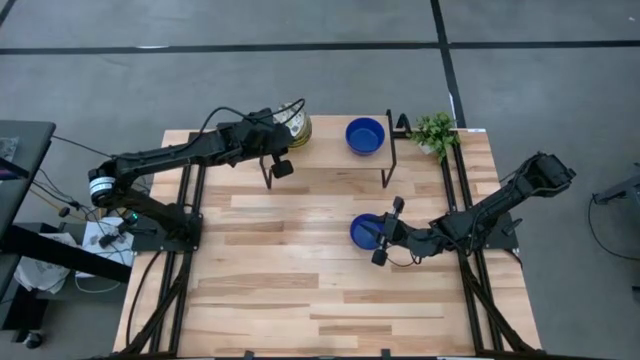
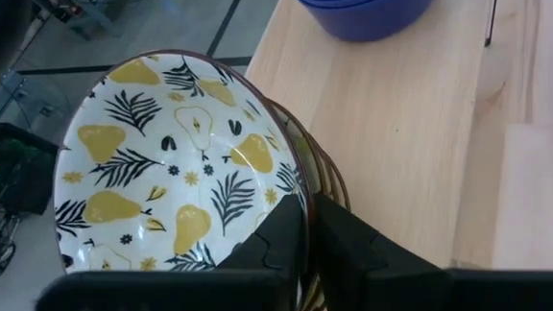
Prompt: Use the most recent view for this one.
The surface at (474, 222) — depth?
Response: 29 centimeters or so.

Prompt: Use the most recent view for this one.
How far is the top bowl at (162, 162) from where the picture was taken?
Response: Roughly 15 centimeters.

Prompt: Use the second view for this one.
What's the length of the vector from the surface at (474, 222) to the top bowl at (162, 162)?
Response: ~29 centimeters

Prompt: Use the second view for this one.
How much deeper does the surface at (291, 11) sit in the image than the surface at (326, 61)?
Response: Around 6 centimeters, I think.

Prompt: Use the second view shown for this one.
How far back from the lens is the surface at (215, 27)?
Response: 244 centimeters.

